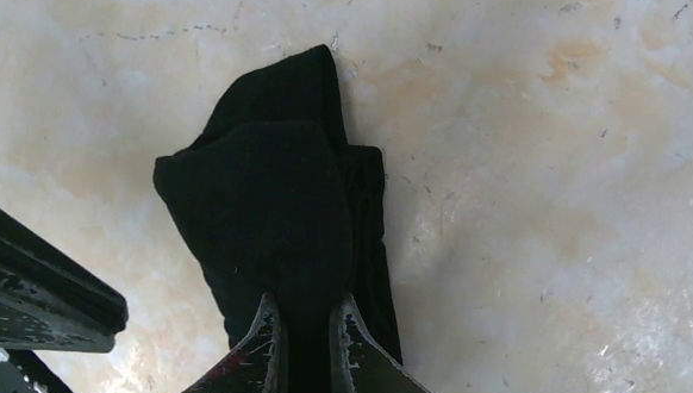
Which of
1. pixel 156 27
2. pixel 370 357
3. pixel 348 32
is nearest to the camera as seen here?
pixel 370 357

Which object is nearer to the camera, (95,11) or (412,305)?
(412,305)

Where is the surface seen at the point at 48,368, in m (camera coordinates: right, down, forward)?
(-0.131, 0.076, 0.216)

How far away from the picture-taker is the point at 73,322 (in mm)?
111

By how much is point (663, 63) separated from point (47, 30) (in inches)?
8.85

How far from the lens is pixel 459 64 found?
0.531 ft

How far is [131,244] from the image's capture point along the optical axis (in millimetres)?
201

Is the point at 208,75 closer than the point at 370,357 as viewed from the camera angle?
No

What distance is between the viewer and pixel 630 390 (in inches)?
5.72

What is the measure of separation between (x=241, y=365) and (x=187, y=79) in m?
0.13

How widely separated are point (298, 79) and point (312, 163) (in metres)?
0.04

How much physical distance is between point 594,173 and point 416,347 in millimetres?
75

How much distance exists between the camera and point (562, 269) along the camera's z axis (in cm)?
15.2

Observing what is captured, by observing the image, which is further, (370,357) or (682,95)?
(682,95)

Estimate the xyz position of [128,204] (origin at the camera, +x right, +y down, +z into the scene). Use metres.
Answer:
(-0.087, 0.003, 0.201)

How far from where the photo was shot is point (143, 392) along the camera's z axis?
0.20 metres

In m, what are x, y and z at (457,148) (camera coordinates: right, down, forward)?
(0.034, -0.015, 0.162)

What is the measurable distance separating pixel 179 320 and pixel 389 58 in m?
0.12

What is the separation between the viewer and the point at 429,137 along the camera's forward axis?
0.16 meters

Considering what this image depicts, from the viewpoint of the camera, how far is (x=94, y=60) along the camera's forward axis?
0.677 feet

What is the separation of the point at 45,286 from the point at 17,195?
0.14 metres

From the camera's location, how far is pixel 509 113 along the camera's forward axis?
15.7cm

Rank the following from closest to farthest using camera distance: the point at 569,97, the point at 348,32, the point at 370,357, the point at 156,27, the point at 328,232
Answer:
the point at 370,357 → the point at 328,232 → the point at 569,97 → the point at 348,32 → the point at 156,27
